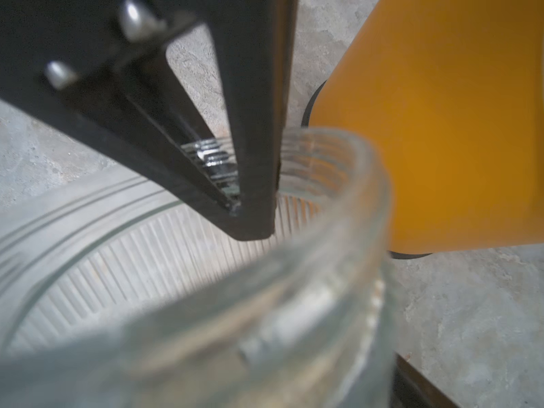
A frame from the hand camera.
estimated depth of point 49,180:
20.0 centimetres.
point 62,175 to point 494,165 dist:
32.7 centimetres.
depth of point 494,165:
13.5 centimetres.
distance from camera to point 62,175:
20.3 centimetres.
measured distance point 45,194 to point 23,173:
2.8 centimetres.
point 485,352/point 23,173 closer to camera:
Point 23,173.
